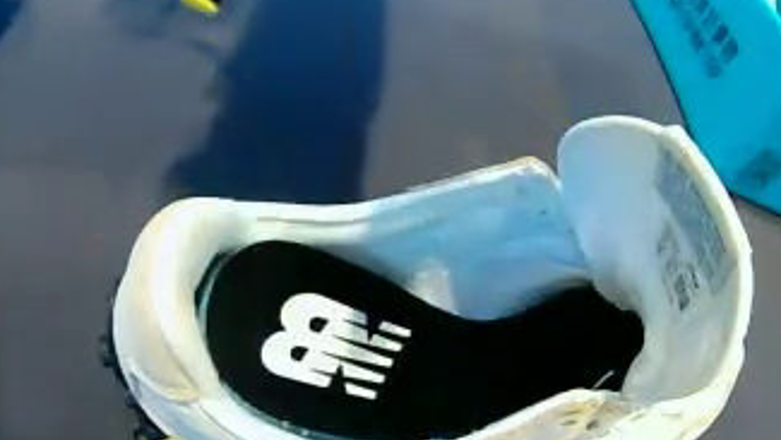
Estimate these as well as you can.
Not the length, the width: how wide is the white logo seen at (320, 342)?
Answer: 2.7 cm.
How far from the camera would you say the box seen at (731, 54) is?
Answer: 32.2 cm.
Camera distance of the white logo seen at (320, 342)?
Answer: 15.3 cm.
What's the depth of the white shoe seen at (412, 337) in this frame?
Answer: 17.4 cm.
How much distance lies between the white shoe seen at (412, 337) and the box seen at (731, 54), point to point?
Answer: 39.1 cm.
